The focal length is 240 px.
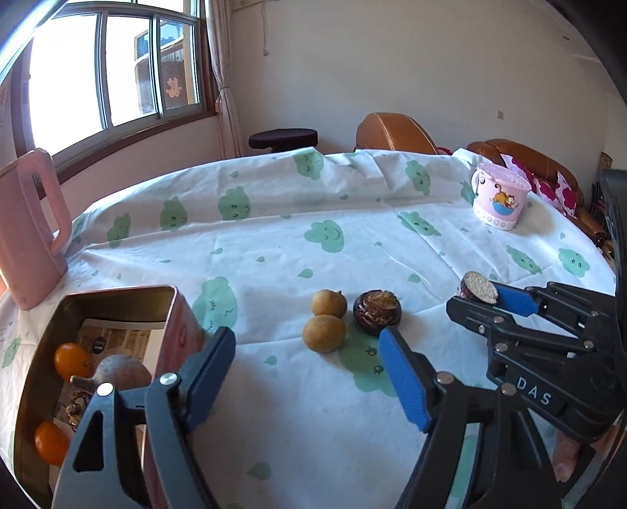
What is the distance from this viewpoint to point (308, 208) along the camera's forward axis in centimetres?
31.4

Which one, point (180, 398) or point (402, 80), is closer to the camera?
point (180, 398)

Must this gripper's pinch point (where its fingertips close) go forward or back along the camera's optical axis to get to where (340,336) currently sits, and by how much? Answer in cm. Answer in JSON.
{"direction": "forward", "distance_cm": 2.0}

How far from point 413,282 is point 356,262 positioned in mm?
59

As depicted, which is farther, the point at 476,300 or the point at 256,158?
the point at 256,158

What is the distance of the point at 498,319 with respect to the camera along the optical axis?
0.098 m

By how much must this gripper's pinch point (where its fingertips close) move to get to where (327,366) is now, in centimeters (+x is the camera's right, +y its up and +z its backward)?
(1.4, -3.1, -2.0)

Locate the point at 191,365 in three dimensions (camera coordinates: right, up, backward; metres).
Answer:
(-0.044, -0.037, -0.078)

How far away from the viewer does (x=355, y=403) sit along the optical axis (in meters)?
0.129

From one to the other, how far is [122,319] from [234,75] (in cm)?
257.6

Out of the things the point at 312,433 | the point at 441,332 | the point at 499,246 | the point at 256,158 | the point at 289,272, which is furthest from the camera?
the point at 256,158

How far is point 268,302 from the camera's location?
194mm

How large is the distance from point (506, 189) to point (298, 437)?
1.270 ft

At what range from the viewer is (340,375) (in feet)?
0.478

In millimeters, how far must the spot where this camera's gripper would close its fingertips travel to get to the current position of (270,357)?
45

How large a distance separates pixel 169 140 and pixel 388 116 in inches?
56.75

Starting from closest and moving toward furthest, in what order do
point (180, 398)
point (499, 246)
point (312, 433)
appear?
point (180, 398) → point (312, 433) → point (499, 246)

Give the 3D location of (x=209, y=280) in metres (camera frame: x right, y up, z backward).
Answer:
(-0.092, -0.011, -0.213)

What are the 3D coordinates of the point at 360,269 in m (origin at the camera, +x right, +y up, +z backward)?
(0.051, -0.001, -0.222)

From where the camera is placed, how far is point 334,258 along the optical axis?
9.33 inches

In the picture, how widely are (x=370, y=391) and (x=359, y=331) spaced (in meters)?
0.049

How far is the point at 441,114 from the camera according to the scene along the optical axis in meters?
1.764

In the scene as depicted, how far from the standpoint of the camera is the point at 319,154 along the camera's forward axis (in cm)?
33.6

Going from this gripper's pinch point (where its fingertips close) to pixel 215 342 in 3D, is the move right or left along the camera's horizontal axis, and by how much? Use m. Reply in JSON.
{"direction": "left", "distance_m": 0.039}

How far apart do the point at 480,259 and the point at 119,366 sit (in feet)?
1.141

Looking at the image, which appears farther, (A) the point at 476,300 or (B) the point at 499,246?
(B) the point at 499,246

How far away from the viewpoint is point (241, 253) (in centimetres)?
24.7
